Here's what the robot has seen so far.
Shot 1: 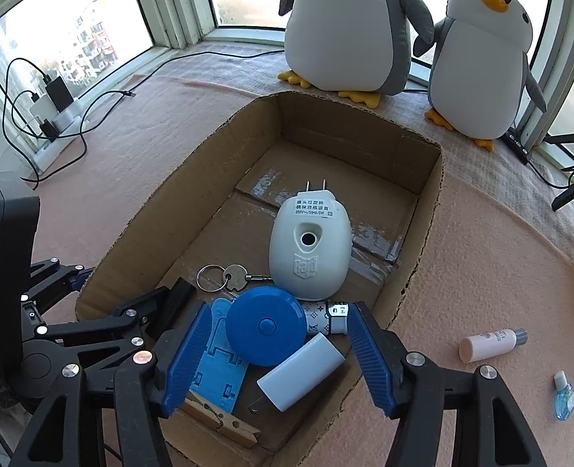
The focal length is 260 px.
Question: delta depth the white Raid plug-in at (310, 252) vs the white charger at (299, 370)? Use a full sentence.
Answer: The white Raid plug-in at (310, 252) is more remote from the camera than the white charger at (299, 370) by 0.024 meters.

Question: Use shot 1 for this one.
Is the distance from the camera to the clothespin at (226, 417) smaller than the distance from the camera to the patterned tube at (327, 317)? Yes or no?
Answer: Yes

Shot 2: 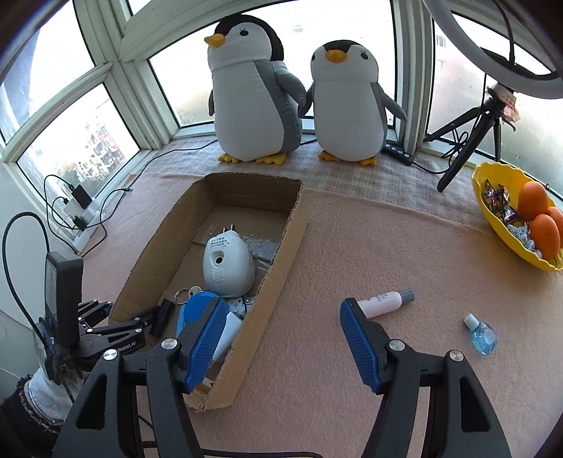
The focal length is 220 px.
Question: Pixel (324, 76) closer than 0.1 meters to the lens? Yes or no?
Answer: No

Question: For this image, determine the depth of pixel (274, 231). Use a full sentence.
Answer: Seen from the camera, pixel (274, 231) lies at a depth of 0.281 meters.

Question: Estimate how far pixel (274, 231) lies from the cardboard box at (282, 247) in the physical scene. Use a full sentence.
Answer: Taking depth into account, the cardboard box at (282, 247) and pixel (274, 231) are 0.083 meters apart.

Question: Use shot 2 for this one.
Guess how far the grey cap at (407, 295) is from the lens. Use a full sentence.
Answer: From where the picture was taken, the grey cap at (407, 295) is about 0.193 meters away.

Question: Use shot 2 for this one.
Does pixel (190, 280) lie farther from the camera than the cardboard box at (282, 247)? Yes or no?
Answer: Yes

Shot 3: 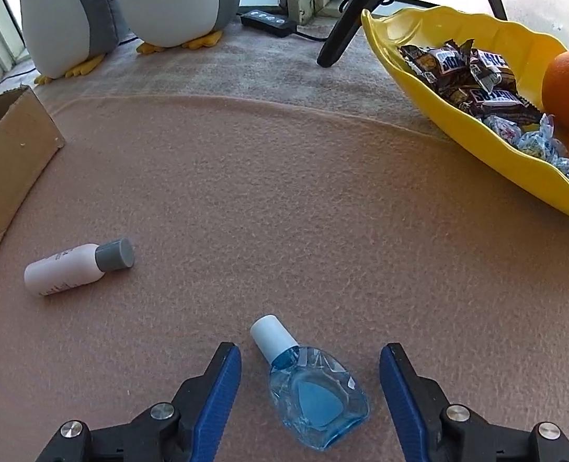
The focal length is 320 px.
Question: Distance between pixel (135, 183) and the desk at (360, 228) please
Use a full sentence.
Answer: A straight line from pixel (135, 183) to the desk at (360, 228) would be 0.138 meters long.

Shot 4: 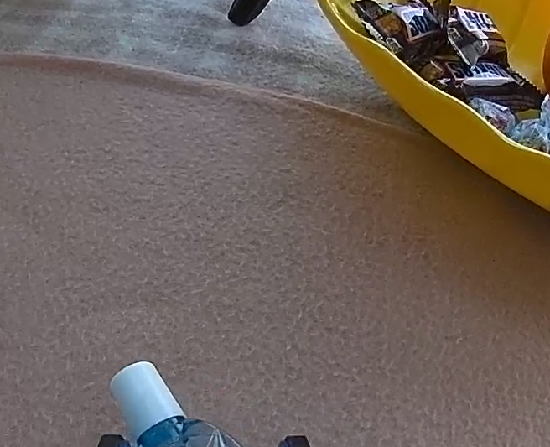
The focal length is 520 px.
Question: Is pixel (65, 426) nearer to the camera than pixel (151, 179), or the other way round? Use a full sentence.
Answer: From the camera's viewpoint, the closer of pixel (151, 179) and pixel (65, 426) is pixel (65, 426).

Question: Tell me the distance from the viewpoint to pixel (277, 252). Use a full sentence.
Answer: Pixel (277, 252) is at a depth of 0.183 meters.

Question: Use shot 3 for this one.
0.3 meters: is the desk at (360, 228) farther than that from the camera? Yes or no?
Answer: No

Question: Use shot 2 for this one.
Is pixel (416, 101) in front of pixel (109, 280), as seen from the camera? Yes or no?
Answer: Yes

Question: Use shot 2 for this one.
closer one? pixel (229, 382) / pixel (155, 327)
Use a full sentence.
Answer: Looking at pixel (229, 382) and pixel (155, 327), the camera sits closer to pixel (229, 382).

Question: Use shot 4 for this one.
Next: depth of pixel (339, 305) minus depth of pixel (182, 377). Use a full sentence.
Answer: The offset in depth of pixel (339, 305) relative to pixel (182, 377) is 0.024 meters.

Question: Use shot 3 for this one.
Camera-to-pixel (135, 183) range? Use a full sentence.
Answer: The depth of pixel (135, 183) is 0.186 meters.

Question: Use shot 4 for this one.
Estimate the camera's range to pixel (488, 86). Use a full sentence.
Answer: The estimated depth of pixel (488, 86) from the camera is 0.239 meters.

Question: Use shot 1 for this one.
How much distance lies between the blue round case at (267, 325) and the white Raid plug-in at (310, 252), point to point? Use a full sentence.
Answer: The real-world distance between the blue round case at (267, 325) and the white Raid plug-in at (310, 252) is approximately 0.050 meters.

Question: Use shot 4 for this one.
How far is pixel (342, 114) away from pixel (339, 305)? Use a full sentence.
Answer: A straight line from pixel (342, 114) to pixel (339, 305) would be 0.100 meters long.

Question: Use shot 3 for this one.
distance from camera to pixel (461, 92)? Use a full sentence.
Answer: Seen from the camera, pixel (461, 92) lies at a depth of 0.171 meters.

